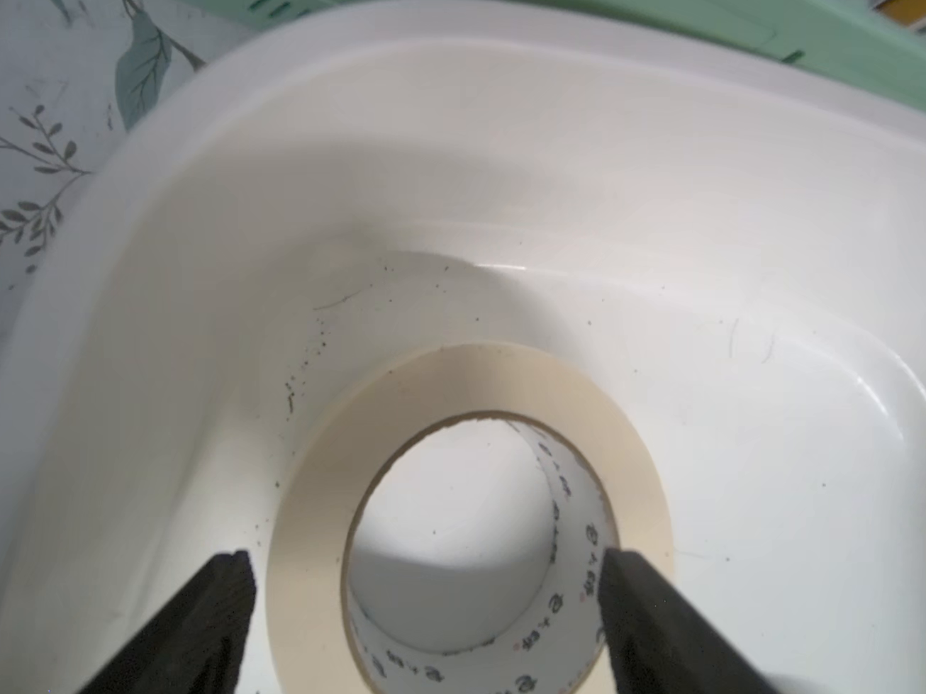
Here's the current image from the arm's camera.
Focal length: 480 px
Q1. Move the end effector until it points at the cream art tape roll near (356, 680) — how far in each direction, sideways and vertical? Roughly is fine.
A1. 2 cm to the left; 5 cm down.

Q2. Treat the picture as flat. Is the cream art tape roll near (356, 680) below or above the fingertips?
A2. Below.

